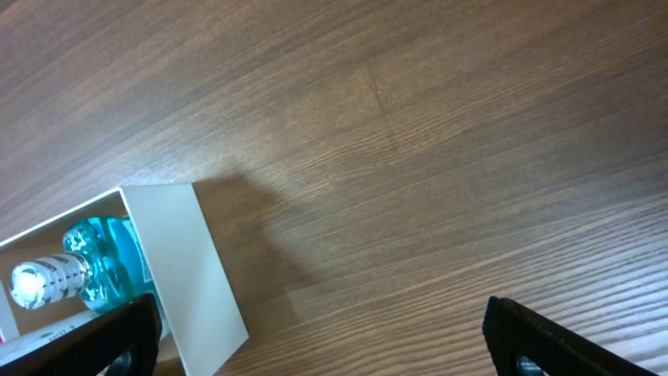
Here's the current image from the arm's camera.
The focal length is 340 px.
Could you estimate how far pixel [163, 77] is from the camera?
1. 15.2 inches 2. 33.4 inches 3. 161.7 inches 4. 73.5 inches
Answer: 1
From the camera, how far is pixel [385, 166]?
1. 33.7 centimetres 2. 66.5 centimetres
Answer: 1
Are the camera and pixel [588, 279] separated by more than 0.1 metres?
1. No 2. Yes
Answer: 2
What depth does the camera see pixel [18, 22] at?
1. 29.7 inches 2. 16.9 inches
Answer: 2
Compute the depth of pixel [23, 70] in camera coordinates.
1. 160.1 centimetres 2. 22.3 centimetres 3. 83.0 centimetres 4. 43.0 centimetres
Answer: 4
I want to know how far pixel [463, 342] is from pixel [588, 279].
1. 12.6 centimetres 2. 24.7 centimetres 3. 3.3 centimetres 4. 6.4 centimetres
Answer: 1
